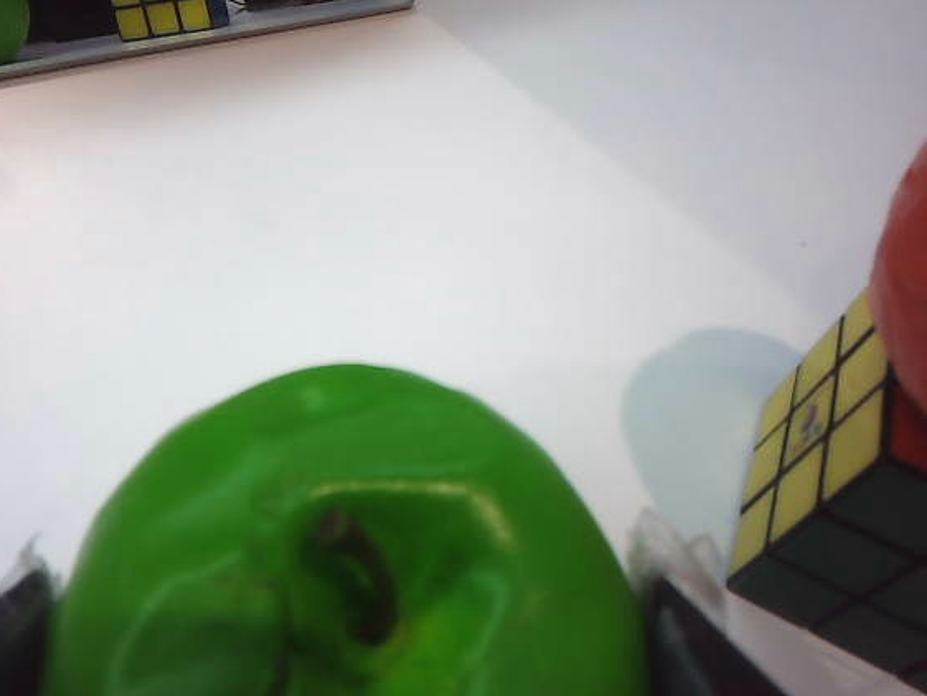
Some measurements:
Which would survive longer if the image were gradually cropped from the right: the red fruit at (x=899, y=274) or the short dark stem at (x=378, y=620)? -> the short dark stem
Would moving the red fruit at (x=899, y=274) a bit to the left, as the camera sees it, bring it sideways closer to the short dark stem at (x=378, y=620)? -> yes
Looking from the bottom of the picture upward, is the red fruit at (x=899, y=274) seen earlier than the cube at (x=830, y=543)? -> no
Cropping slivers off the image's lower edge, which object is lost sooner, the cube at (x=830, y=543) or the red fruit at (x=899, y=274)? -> the cube
